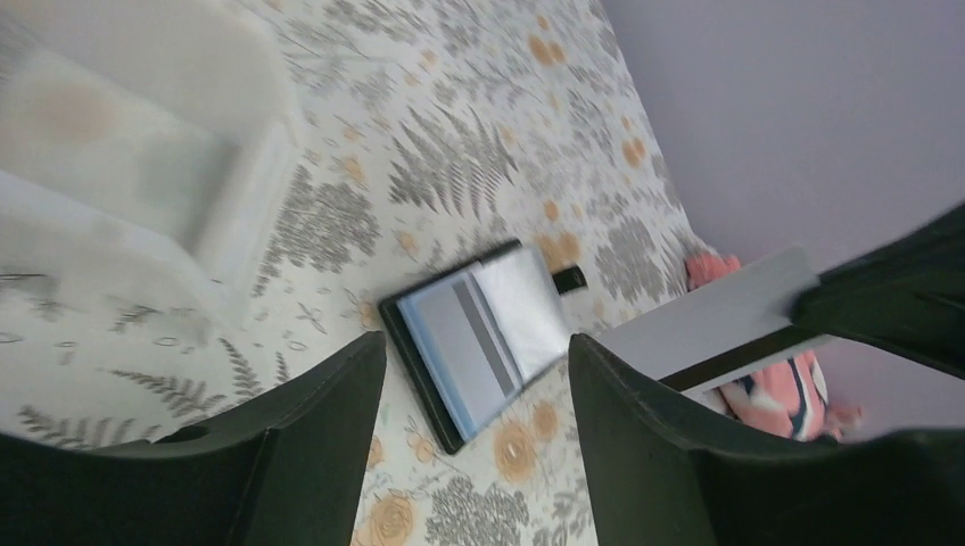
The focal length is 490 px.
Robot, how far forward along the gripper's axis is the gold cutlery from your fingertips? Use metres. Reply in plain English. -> I can't find the gold cutlery in this picture.
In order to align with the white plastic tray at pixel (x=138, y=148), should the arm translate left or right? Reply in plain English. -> The side of the gripper that the white plastic tray at pixel (x=138, y=148) is on is the left.
